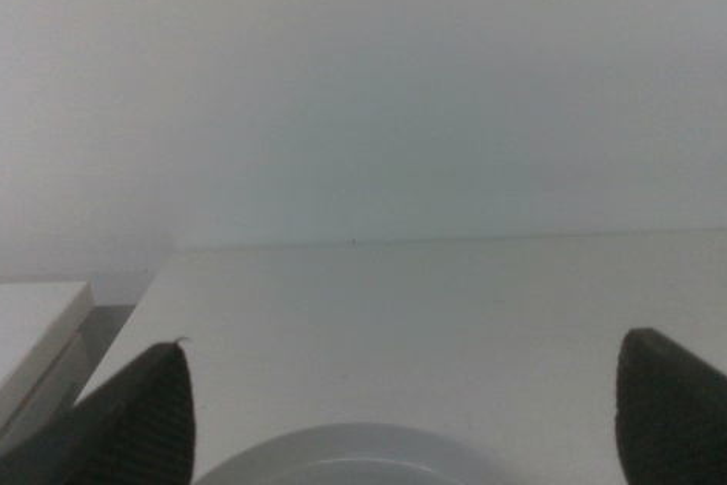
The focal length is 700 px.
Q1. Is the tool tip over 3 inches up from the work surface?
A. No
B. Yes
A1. B

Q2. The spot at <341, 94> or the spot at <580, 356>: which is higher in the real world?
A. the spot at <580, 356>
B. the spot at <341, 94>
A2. B

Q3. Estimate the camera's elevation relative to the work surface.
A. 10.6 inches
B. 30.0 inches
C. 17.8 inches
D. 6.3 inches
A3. A

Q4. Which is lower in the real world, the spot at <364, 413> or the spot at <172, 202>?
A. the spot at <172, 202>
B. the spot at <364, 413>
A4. B

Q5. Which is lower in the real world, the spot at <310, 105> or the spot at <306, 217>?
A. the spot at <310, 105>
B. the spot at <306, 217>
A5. B

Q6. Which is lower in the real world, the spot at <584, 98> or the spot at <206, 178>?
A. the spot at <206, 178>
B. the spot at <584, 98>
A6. A

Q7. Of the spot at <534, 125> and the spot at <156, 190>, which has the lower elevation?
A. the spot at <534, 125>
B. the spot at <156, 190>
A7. B

